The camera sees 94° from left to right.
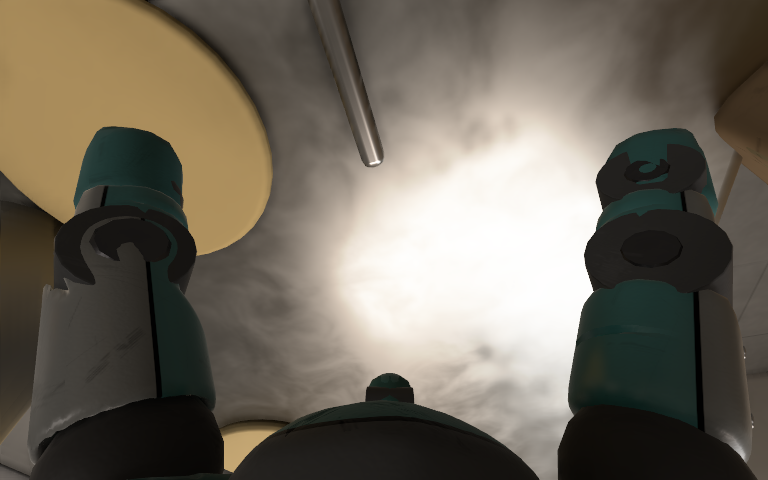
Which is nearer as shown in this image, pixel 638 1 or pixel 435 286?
pixel 638 1

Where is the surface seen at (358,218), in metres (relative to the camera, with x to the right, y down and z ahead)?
(-0.019, -0.016, 0.268)

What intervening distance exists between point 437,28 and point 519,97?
64mm

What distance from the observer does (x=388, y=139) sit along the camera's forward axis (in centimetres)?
23.0

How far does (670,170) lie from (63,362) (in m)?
0.120

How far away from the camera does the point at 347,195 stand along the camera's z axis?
0.256 meters

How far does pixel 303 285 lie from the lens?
311 mm

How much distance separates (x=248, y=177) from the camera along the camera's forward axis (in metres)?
0.231

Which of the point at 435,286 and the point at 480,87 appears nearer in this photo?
the point at 480,87

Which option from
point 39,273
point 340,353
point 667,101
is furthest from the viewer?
point 340,353

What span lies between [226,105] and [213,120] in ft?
0.043

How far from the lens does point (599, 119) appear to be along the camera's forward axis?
22.3 cm

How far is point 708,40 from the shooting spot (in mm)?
197

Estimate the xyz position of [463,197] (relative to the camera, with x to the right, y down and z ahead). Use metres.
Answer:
(0.057, -0.031, 0.257)

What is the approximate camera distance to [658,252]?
0.067m

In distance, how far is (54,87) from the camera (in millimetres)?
197

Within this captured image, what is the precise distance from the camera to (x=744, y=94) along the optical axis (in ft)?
0.682

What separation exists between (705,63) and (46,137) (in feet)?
1.272

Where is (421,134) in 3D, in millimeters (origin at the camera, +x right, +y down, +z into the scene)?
(24, -67, 228)

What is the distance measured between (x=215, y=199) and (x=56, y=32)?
0.365 ft

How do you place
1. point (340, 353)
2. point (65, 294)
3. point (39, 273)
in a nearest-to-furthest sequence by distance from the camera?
point (65, 294), point (39, 273), point (340, 353)

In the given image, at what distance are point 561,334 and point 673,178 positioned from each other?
31.8 centimetres

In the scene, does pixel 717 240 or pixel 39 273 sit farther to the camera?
pixel 39 273
